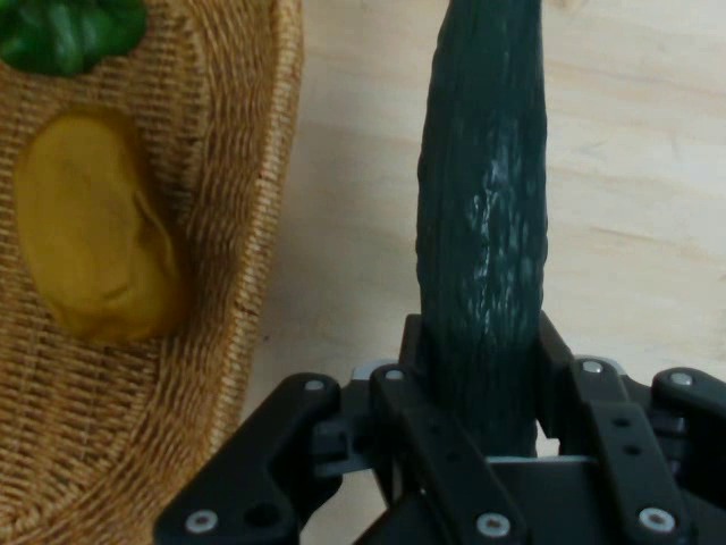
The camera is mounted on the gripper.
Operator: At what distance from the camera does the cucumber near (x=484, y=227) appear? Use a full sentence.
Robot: The camera sees the cucumber near (x=484, y=227) at a depth of 167 mm.
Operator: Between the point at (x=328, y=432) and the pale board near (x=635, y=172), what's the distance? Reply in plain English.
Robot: Straight-line distance, the point at (x=328, y=432) to the pale board near (x=635, y=172): 230 mm.
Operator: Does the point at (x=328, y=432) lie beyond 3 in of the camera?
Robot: Yes.
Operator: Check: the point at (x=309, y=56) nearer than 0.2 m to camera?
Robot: No.
